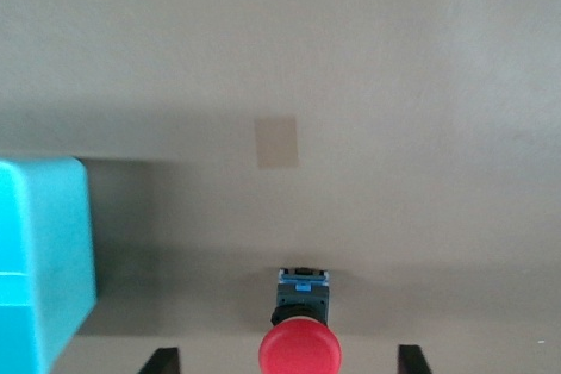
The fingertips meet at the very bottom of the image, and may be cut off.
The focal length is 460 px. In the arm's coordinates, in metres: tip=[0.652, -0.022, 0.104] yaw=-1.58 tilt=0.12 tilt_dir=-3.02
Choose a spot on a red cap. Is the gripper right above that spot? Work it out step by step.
Red cap: at (301, 357)
Going straight down, the gripper lands at: (298, 254)
Gap right in the image ≈ 0.002 m
Gap up in the image ≈ -0.023 m
Image right, in the arm's axes = (cos(yaw), sin(yaw)) = (cos(-1.58), sin(-1.58)) = (-0.009, -1.000)
Image up, in the arm's axes = (-sin(yaw), cos(yaw)) = (1.000, -0.009)
Move = gap right · image right + gap up · image up = 0.002 · (-0.009, -1.000) + (-0.023) · (1.000, -0.009) = (-0.023, -0.002) m
New position = tip + move = (0.652, -0.022) + (-0.023, -0.002) = (0.629, -0.024) m
Distance to move = √((-0.023)² + (-0.002)²) = 0.023 m
Lined up (within 0.02 m)? 0.023 ≥ 0.02, so no
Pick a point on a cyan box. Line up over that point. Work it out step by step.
Cyan box: at (6, 275)
Going straight down, the gripper lands at: (298, 254)
Gap right in the image ≈ -0.177 m
Gap up in the image ≈ -0.010 m
Image right, in the arm's axes = (cos(yaw), sin(yaw)) = (cos(-1.58), sin(-1.58)) = (-0.009, -1.000)
Image up, in the arm's axes = (-sin(yaw), cos(yaw)) = (1.000, -0.009)
Move = gap right · image right + gap up · image up = -0.177 · (-0.009, -1.000) + (-0.010) · (1.000, -0.009) = (-0.008, 0.177) m
New position = tip + move = (0.652, -0.022) + (-0.008, 0.177) = (0.644, 0.155) m
Distance to move = √((-0.008)² + 0.177²) = 0.177 m
Lined up before the move (within 0.02 m)? 0.177 ≥ 0.02, so no
